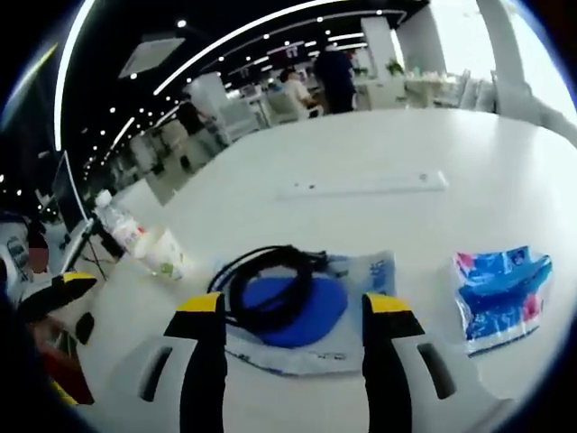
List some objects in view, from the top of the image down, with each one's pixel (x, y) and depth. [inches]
white office chair: [390, 94]; 84.2 in
white office chair: [284, 109]; 79.3 in
white office chair: [236, 119]; 96.4 in
white paper cup: [157, 248]; 7.7 in
blue oval pouch: [327, 301]; 6.1 in
black coiled cable: [275, 314]; 6.1 in
white plastic packet: [341, 350]; 4.6 in

